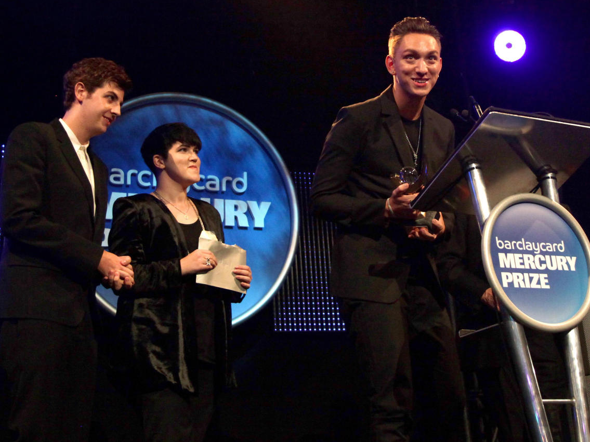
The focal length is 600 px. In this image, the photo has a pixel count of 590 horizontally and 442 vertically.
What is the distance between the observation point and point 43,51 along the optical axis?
3.21m

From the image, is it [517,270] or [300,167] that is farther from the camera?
[300,167]

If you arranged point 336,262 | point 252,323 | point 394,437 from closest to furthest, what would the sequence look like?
point 394,437 → point 336,262 → point 252,323

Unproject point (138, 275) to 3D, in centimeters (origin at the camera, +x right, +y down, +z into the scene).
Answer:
(-56, 20, 214)

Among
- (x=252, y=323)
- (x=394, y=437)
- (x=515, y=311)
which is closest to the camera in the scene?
(x=515, y=311)

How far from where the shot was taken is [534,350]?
2456 millimetres

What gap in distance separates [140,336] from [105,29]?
78.0 inches

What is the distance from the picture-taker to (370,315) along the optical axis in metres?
1.91

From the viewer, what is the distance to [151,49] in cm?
343

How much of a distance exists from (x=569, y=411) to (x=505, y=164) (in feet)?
2.19

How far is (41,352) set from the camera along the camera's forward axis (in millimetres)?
1784

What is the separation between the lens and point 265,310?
3.31 m

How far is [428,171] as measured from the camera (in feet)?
6.53

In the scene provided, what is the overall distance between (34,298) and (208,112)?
1.90 meters

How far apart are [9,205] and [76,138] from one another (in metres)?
0.42

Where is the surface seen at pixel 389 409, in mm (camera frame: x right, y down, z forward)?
(280, 562, 1780)

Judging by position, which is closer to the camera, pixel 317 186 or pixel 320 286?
pixel 317 186

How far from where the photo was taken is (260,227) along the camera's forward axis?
3396 millimetres

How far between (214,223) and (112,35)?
149 centimetres

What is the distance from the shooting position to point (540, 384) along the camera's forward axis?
2446 mm

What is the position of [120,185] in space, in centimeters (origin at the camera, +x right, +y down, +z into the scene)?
(-94, -19, 321)

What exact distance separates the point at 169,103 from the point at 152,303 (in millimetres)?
1579

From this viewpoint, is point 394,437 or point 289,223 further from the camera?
point 289,223
